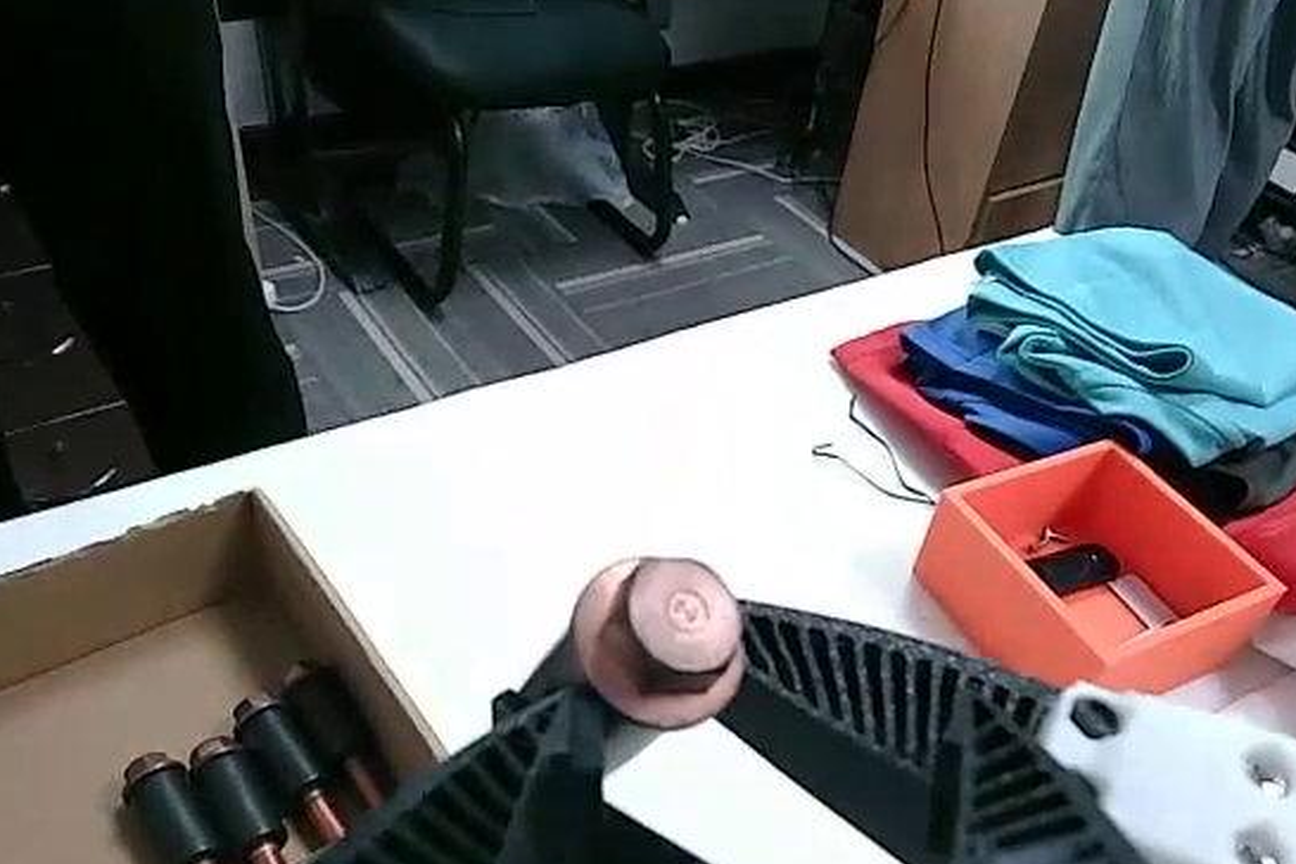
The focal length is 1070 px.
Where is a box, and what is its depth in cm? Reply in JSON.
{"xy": [1090, 494], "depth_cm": 50.3}
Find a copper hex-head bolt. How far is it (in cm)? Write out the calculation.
Location: (656, 627)
Endpoints: (657, 558), (657, 727)
Span in pixels = 727 - 558 = 169 px
Actual span ≈ 1.9 cm
Distance from the camera = focal length × actual span / span in pixels = 1070 × 1.9 / 169 = 12.0 cm
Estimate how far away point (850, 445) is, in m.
0.55
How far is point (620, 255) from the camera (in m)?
2.17
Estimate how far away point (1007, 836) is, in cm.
10.0
